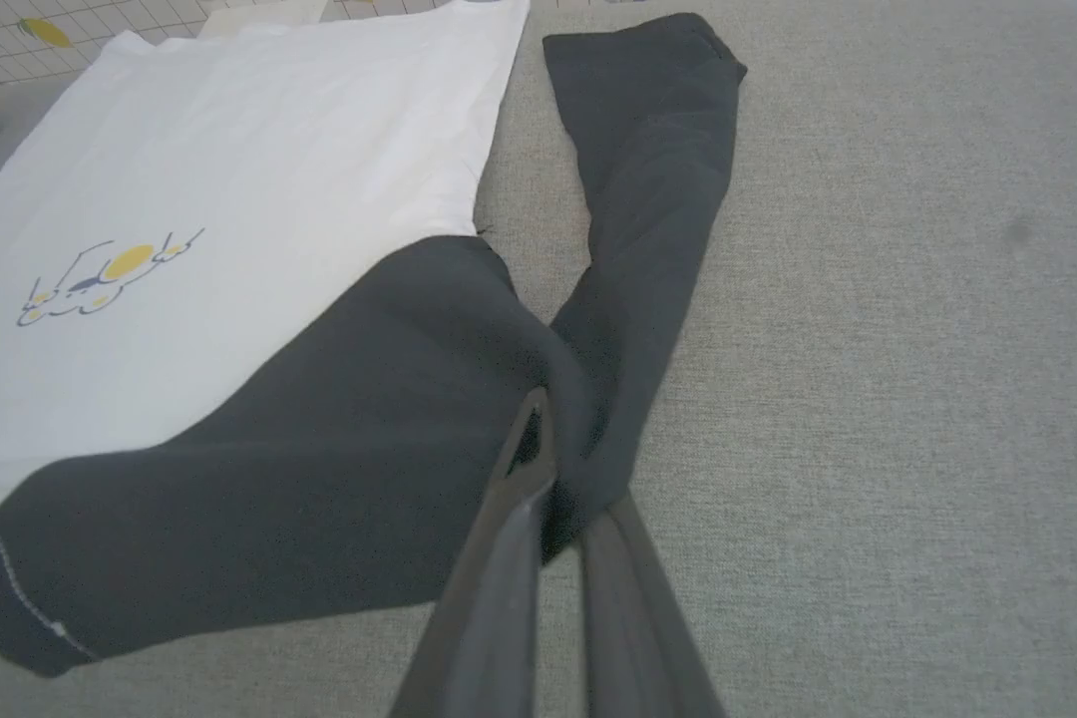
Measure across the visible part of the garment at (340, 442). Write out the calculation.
Physical span ≈ 35.5 cm
Endpoints: (21, 664), (729, 173)
Span in the image = sqrt((729 - 21)^2 + (664 - 173)^2) = 862 px
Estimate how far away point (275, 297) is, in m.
0.23
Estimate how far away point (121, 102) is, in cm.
32.7
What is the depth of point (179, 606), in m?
0.18
